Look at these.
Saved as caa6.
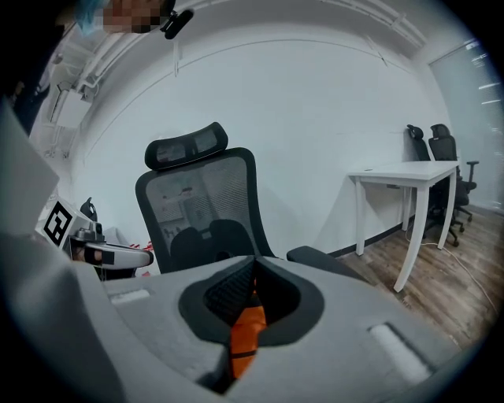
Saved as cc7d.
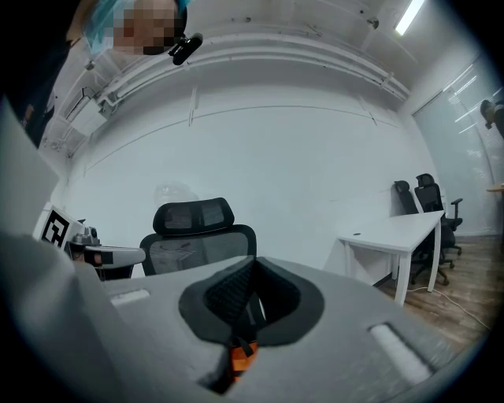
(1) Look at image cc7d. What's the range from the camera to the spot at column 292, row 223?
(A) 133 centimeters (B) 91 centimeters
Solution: B
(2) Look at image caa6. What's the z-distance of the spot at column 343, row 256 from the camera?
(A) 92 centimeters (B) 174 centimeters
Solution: A
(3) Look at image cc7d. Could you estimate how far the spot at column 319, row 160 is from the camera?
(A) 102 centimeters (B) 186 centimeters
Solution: A
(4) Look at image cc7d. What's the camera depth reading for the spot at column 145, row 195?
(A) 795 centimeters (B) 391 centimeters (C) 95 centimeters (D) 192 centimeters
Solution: C
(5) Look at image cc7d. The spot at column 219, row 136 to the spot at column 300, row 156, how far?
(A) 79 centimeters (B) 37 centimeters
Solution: A
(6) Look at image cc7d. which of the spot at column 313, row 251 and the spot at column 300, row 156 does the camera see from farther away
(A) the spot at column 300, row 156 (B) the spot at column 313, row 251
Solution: A
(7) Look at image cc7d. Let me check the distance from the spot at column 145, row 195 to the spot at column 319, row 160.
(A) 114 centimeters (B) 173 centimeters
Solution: B
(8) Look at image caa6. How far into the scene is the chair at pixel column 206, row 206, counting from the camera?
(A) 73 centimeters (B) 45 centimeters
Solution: B
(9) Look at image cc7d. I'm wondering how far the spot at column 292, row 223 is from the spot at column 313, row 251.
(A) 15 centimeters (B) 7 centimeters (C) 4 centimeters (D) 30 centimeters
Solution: D
